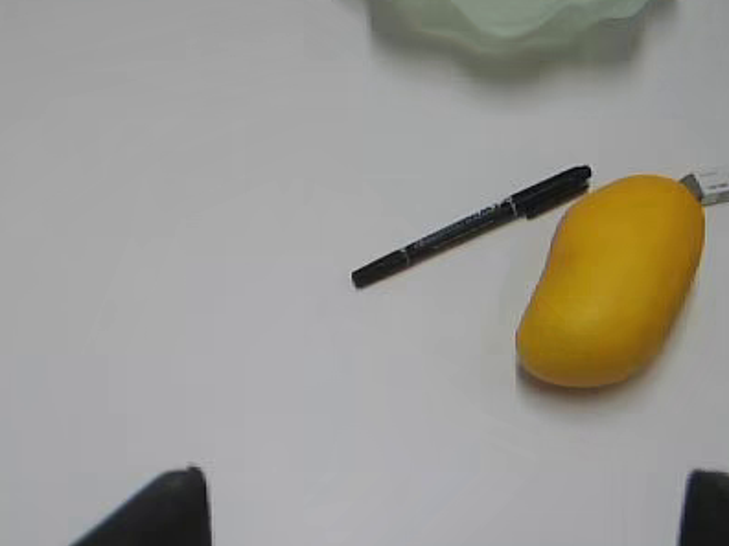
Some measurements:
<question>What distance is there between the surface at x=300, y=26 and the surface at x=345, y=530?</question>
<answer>Roughly 29.9 centimetres</answer>
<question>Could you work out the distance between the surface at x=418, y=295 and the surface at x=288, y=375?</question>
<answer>Roughly 7.3 centimetres</answer>
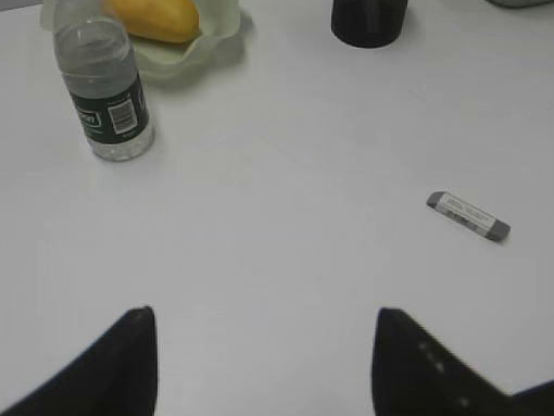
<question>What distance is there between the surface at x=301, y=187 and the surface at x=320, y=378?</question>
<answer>Roughly 16.7 centimetres</answer>
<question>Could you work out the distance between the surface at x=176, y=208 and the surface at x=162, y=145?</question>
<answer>Roughly 7.6 centimetres</answer>
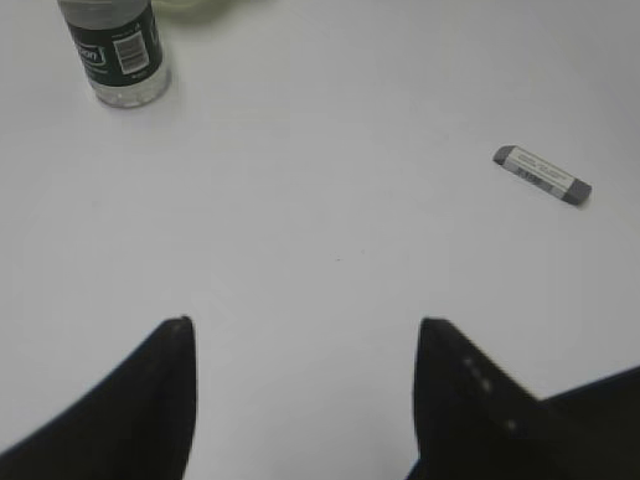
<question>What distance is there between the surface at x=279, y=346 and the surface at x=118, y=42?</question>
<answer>Roughly 22.8 centimetres</answer>
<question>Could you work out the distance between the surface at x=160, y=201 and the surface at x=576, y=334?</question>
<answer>Roughly 27.4 centimetres</answer>
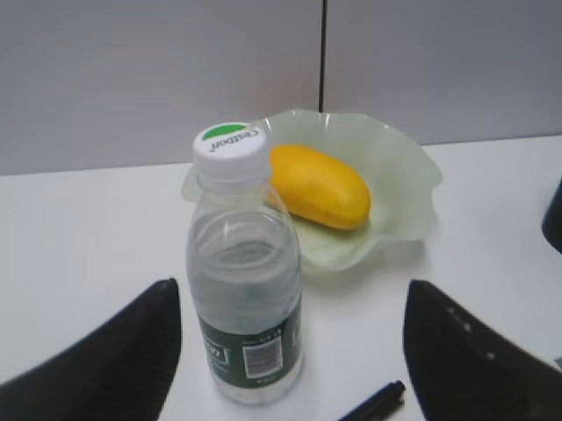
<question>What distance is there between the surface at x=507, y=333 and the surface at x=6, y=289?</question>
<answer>Roughly 37.5 centimetres</answer>
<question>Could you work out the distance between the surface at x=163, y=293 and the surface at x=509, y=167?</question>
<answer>Roughly 43.9 centimetres</answer>
